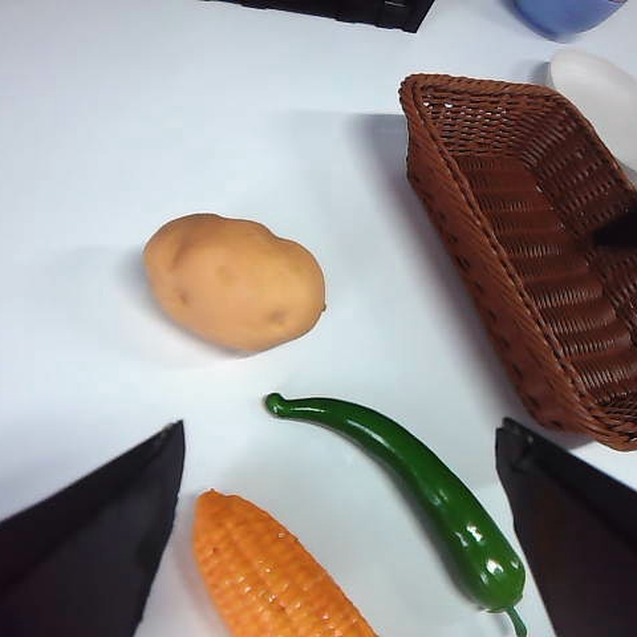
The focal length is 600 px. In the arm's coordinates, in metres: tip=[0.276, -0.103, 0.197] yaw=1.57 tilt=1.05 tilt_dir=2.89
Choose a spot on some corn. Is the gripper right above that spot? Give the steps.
Corn: pixel (272, 577)
Where the gripper would land: (206, 583)
Gap right in the picture ≈ 0.022 m
Gap up in the picture ≈ 0.000 m
Picture right, in the arm's axes = (cos(yaw), sin(yaw)) = (cos(1.57), sin(1.57)) = (0.001, 1.000)
Picture up, in the arm's axes = (-sin(yaw), cos(yaw)) = (-1.000, 0.001)
Move = gap right × picture right + gap up × picture up = 0.022 × (0.001, 1.000) + 0.000 × (-1.000, 0.001) = (0.000, 0.022) m
New position = tip + move = (0.276, -0.103) + (0.000, 0.022) = (0.276, -0.081) m
Length of the move = √(0.000² + 0.022²) = 0.022 m
Lined up (within 0.02 m)? 0.022 ≥ 0.02, so no
